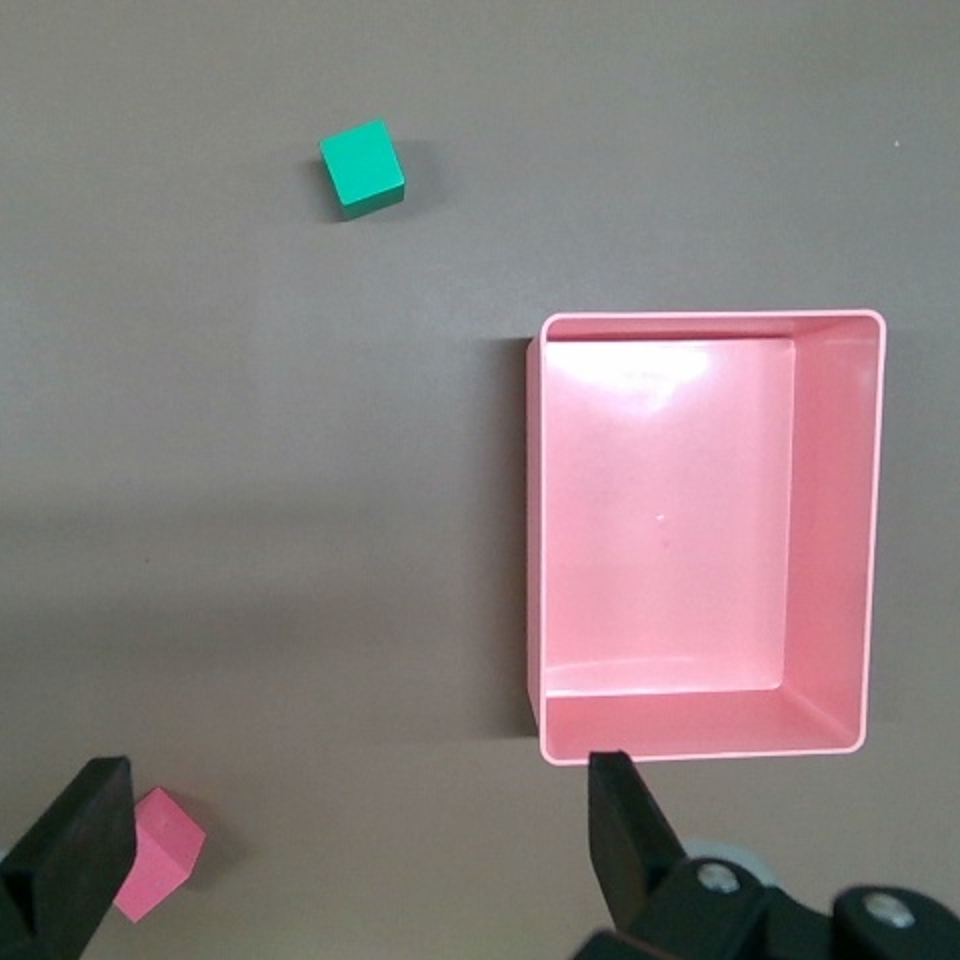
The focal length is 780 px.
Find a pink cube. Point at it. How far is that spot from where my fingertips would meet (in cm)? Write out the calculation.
Where the fingertips would meet: pixel (361, 765), depth: about 16.4 cm
Pink cube: pixel (171, 839), depth: about 61.1 cm
Ahead = object depth - fingertip depth = 61.1 - 16.4 = 44.7 cm
Right of the fingertips: about -18.1 cm
Down from the fingertips: about 22.3 cm
Distance = sqrt(ahead^2 + right^2 + down^2) = sqrt(44.7^2 + (-18.1)^2 + 22.3^2) = 53.1 cm
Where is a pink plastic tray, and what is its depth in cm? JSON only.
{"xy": [703, 445], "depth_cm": 63.5}
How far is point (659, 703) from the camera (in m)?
0.643
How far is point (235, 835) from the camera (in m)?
0.662
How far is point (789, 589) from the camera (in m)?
0.651
